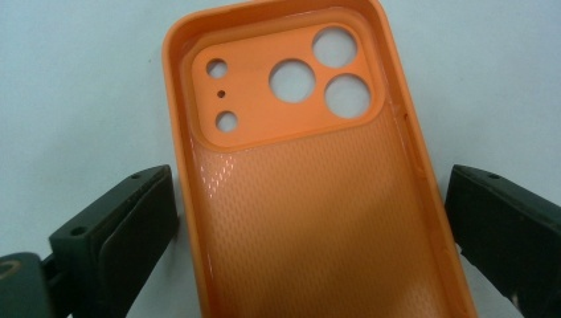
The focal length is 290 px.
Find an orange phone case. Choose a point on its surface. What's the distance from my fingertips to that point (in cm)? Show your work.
Where the fingertips would meet: pixel (305, 178), depth ≈ 11.4 cm
Orange phone case: pixel (322, 241), depth ≈ 9.3 cm
Forward = object depth - fingertip depth = 9.3 - 11.4 = -2.1 cm
Right of the fingertips ≈ 0.4 cm
Down from the fingertips ≈ 1.9 cm
Straight-line distance = √(forward² + right² + down²) = √((-2.1)² + 0.4² + 1.9²) = 2.9 cm
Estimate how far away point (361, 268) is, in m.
0.09
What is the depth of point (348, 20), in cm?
10.7
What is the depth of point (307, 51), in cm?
10.6
